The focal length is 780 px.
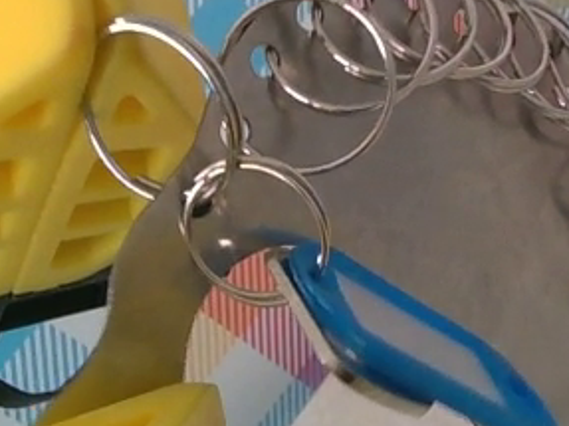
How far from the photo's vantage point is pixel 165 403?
89mm

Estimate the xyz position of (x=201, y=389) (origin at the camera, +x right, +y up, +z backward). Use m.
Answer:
(-0.009, -0.020, -0.092)

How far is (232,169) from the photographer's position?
0.354 ft

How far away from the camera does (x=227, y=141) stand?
108 millimetres

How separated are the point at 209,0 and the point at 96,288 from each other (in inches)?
25.69

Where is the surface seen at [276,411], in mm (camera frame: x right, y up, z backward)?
(-5, -217, -897)

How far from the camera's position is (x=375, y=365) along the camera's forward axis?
100 millimetres

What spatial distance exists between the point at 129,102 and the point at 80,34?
1.1 cm

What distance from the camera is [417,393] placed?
0.11 meters

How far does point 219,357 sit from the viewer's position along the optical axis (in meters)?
0.85

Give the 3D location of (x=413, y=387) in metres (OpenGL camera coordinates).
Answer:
(0.017, -0.023, -0.105)

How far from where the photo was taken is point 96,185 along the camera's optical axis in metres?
0.11

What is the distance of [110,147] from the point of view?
10.3 cm

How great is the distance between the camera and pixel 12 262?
0.390 ft
